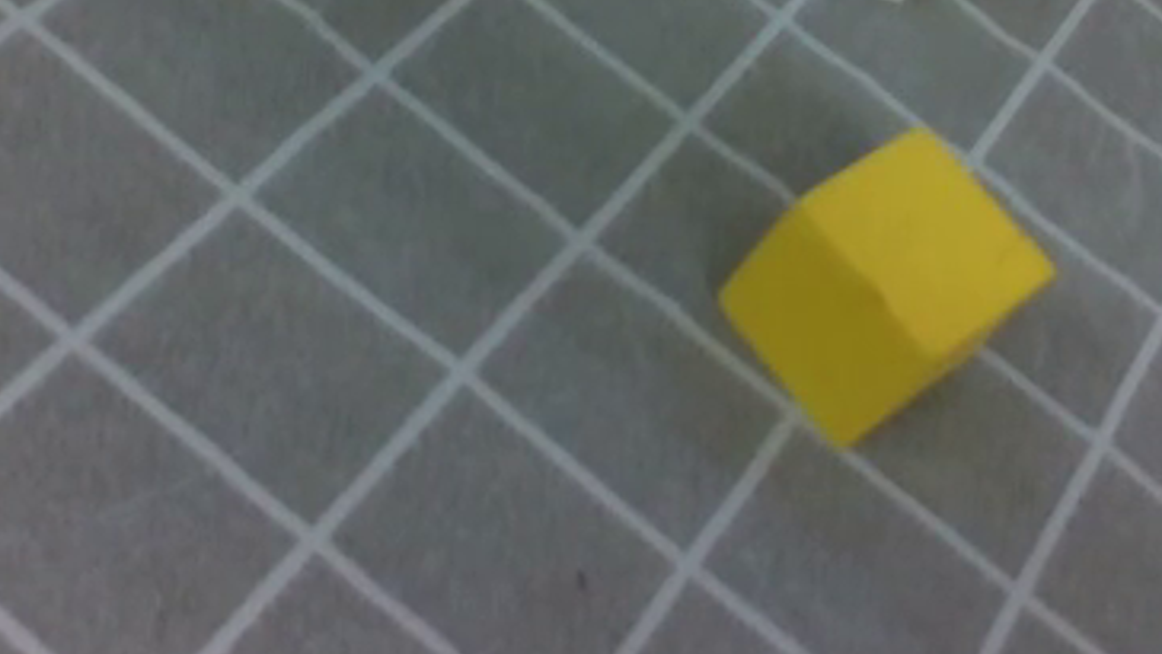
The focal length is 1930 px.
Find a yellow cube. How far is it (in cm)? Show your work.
Pixel: (879, 282)
Edge pixels: (774, 369), (987, 192)
Size in pixels = √((987 − 774)² + (369 − 192)²) = 277 px
Actual size ≈ 4.9 cm
Depth = focal length × actual size / size in pixels = 1930 × 4.9 / 277 = 34.1 cm
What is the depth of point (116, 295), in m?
0.308
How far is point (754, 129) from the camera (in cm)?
37.9
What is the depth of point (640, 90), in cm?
37.4
